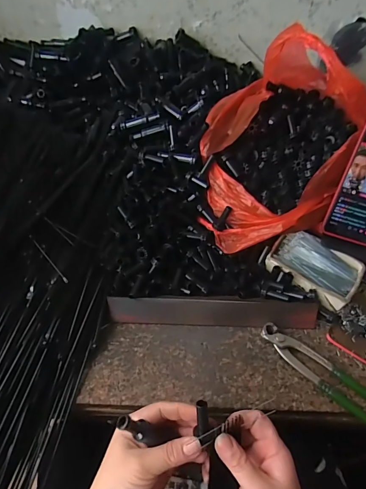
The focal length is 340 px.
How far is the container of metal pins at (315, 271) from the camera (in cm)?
49.9
